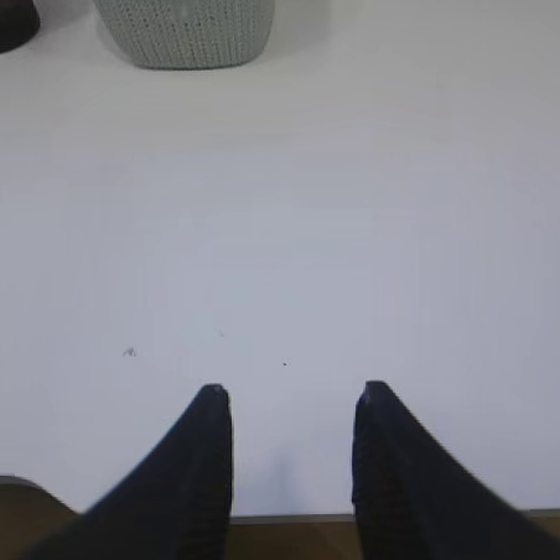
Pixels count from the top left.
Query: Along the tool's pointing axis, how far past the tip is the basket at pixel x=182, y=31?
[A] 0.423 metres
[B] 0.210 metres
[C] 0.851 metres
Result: A
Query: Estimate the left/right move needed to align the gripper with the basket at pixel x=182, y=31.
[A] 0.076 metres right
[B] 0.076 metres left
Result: B
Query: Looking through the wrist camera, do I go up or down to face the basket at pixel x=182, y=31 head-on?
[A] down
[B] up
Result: B
